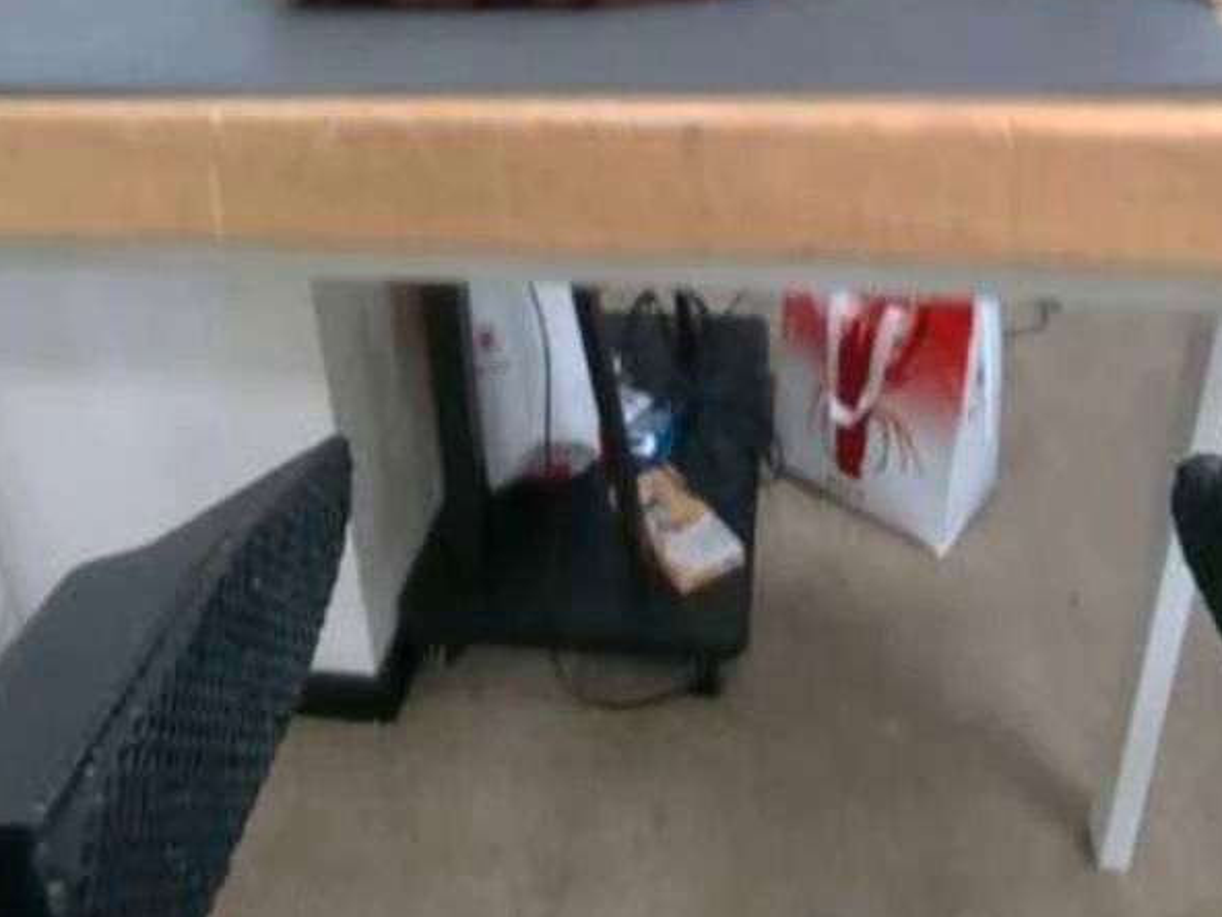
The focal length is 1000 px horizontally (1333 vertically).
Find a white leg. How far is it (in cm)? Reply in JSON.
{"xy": [1142, 742], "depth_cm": 94.3}
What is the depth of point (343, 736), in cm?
116.9
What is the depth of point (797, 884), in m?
1.002
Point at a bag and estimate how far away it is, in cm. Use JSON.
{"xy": [888, 385], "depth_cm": 130.7}
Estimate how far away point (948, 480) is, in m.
1.290
